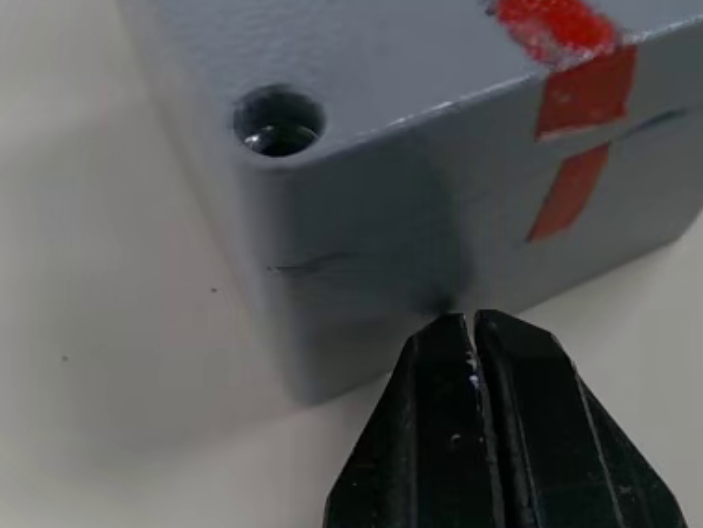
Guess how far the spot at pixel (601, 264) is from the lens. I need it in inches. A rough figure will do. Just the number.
4
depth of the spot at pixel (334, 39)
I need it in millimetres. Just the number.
65
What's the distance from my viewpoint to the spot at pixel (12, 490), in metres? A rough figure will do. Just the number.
0.10
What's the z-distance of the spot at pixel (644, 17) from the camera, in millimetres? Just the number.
65
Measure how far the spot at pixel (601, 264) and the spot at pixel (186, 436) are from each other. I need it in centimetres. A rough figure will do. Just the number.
7
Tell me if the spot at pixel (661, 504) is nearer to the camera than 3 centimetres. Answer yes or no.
no
